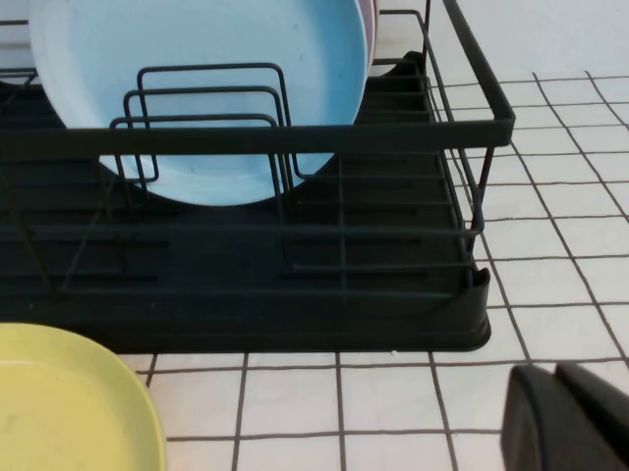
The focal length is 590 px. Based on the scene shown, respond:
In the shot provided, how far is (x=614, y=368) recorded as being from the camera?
327mm

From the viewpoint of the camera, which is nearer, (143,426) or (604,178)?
(143,426)

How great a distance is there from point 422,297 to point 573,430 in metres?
0.241

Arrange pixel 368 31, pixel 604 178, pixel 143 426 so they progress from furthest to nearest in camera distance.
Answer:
pixel 604 178
pixel 368 31
pixel 143 426

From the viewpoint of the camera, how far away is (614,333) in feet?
1.132

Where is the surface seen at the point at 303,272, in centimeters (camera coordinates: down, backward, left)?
(1.8, -36.3, 0.2)

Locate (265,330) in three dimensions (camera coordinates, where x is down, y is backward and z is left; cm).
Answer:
(5.0, -33.8, 2.3)

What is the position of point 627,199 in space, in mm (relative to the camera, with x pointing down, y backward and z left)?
(-31, -434, -232)

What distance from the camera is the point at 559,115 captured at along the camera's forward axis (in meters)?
0.521

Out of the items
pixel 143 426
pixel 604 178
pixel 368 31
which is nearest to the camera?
pixel 143 426

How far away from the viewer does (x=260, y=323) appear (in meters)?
0.338

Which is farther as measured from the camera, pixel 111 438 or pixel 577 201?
pixel 577 201

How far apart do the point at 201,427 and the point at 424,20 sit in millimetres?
408

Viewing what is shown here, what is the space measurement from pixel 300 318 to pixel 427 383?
0.255ft

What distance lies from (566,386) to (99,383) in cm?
25.7

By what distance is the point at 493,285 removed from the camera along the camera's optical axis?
14.78 inches

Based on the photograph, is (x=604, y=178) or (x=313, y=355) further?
(x=604, y=178)

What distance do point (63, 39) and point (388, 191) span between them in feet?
0.765

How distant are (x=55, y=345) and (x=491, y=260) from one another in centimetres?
26.9

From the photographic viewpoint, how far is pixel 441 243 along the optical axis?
0.375 metres

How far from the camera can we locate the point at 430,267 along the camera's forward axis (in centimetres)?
35.2

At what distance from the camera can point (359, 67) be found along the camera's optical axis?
36.0 centimetres

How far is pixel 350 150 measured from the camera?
0.257 m
